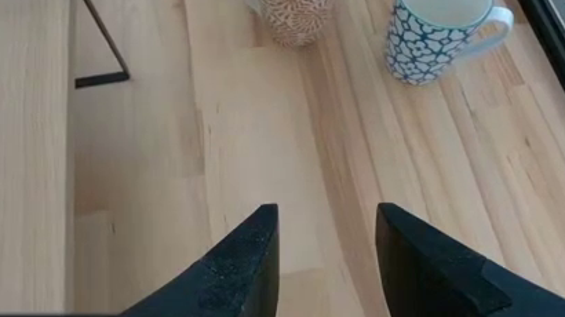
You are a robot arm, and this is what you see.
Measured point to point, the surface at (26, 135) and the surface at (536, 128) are 46 cm apart.
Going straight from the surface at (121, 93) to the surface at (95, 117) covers 4 cm.
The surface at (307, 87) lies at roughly 47 cm from the camera.
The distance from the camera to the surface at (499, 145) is 45 cm.
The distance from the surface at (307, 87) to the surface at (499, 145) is 20 cm.
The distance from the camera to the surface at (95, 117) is 46 cm.
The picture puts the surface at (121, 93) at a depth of 47 cm.
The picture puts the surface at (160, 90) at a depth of 47 cm.
